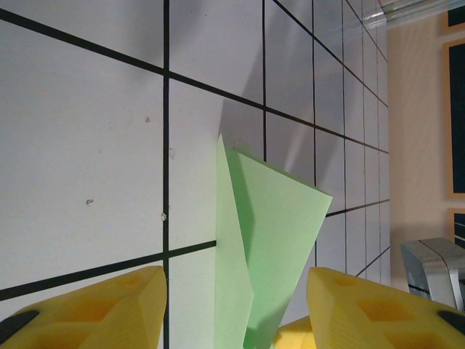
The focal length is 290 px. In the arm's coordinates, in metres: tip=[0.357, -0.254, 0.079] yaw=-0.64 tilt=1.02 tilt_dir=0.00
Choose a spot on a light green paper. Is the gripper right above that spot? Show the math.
Light green paper: at (233, 290)
Going straight down, the gripper lands at: (119, 254)
Gap right in the picture ≈ 0.058 m
Gap up in the picture ≈ -0.026 m
Picture right, in the arm's axes = (cos(yaw), sin(yaw)) = (cos(-0.64), sin(-0.64)) = (0.802, -0.597)
Picture up, in the arm's axes = (-sin(yaw), cos(yaw)) = (0.597, 0.802)
Move = gap right × picture right + gap up × picture up = 0.058 × (0.802, -0.597) + (-0.026) × (0.597, 0.802) = (0.031, -0.055) m
Target = tip + move = (0.357, -0.254) + (0.031, -0.055) = (0.388, -0.309) m
Length of the move = √(0.031² + (-0.055)²) = 0.063 m
Lined up (within 0.02 m)? 0.063 ≥ 0.02, so no
